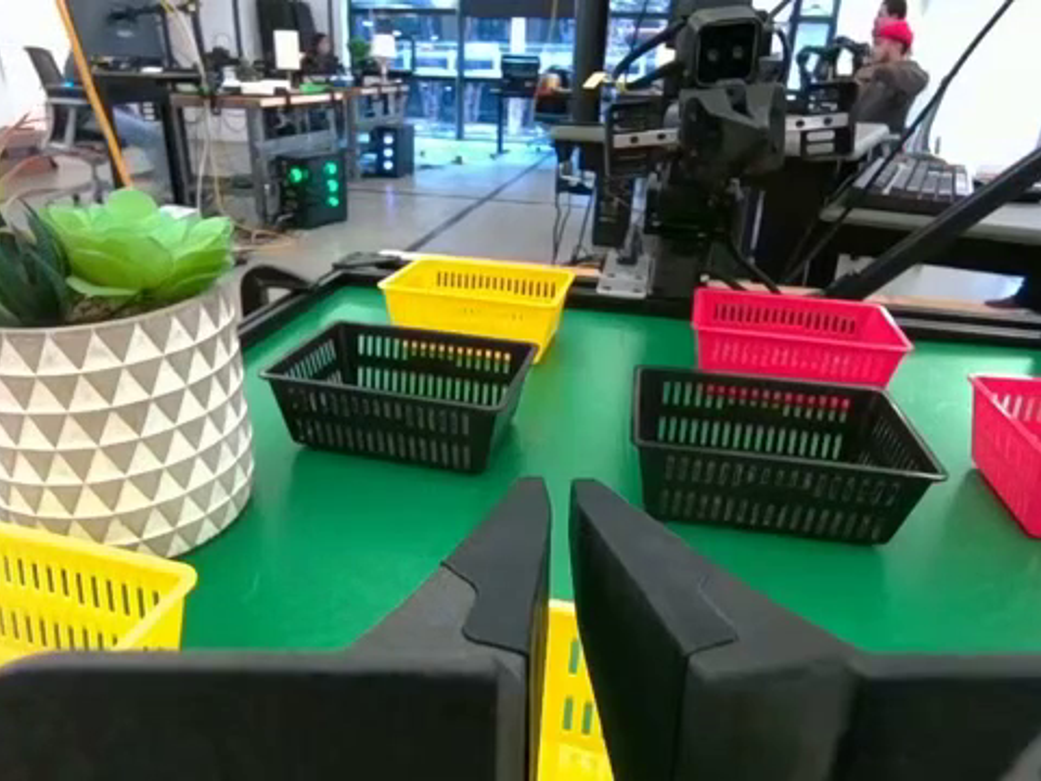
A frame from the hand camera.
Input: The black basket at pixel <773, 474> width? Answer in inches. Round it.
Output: Roughly 6 in.
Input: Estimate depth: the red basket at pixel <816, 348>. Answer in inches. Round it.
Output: Somewhere near 20 in.
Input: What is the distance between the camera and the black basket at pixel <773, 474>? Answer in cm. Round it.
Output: 36 cm from the camera.
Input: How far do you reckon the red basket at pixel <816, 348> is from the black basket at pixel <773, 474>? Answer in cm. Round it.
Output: Somewhere around 18 cm.
